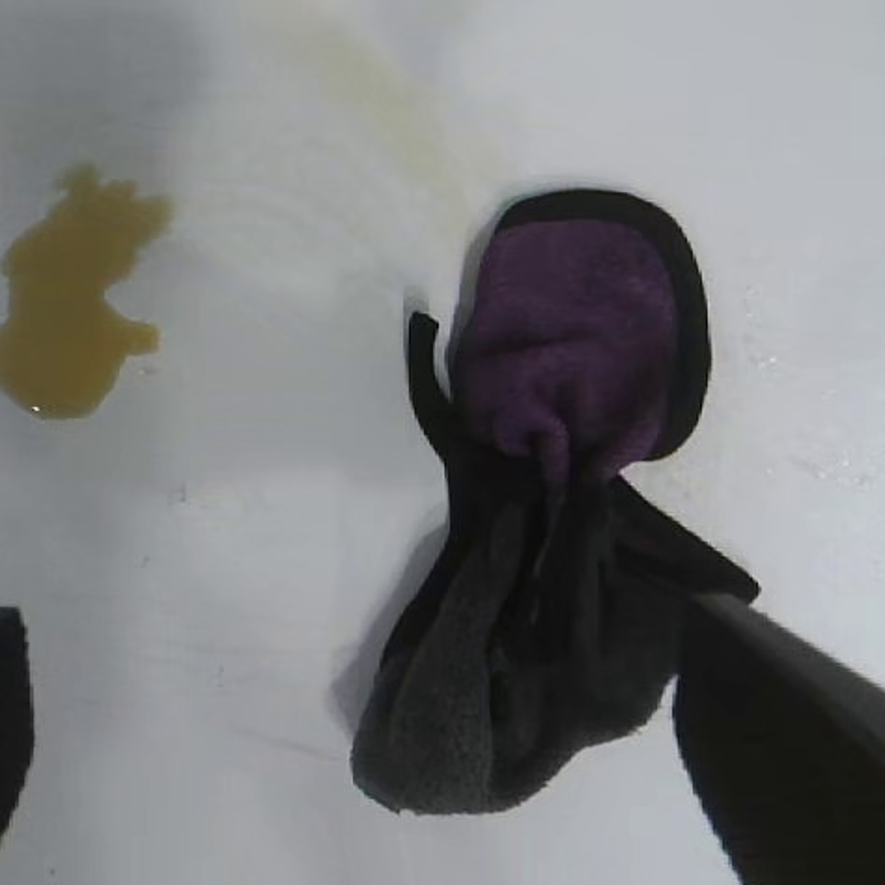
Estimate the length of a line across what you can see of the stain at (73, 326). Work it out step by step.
Actual span ≈ 7.4 cm
Edges: (51, 417), (110, 182)
Span in pixels = √((110 − 51)² + (417 − 182)²) = 242 px
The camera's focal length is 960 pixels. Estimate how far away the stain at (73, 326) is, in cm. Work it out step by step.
Depth = focal length × actual span ÷ span in pixels = 960 × 7.4 ÷ 242 = 29.4 cm
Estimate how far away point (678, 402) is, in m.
0.249
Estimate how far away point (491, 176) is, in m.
0.264
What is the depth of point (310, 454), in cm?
27.7
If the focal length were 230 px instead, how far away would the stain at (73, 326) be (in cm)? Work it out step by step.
Depth = focal length × actual span ÷ span in pixels = 230 × 7.4 ÷ 242 = 7.0 cm
